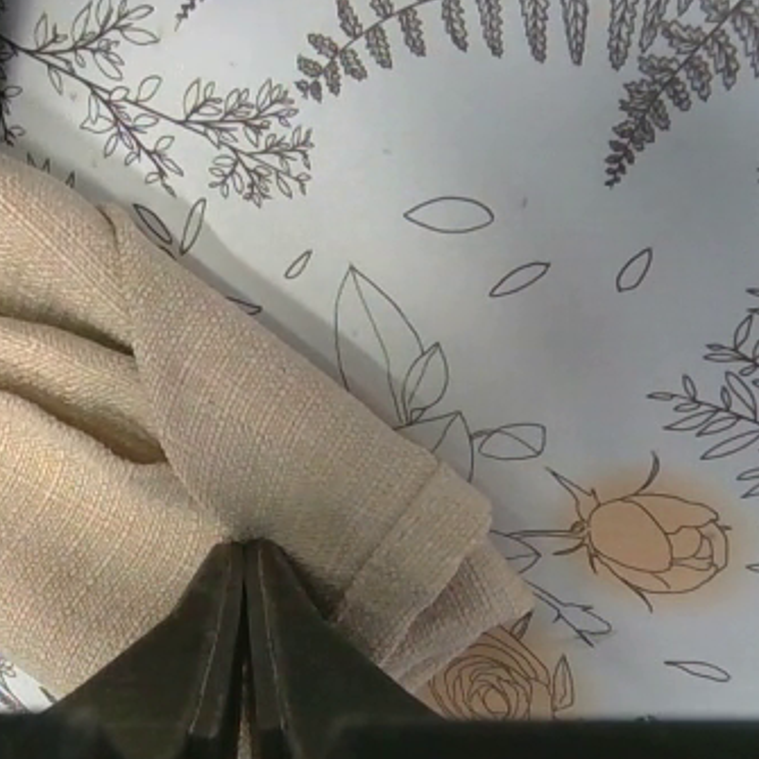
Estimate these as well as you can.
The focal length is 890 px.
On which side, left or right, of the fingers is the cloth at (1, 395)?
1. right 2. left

2.

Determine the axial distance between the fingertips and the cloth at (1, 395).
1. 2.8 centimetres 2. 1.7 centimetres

2.

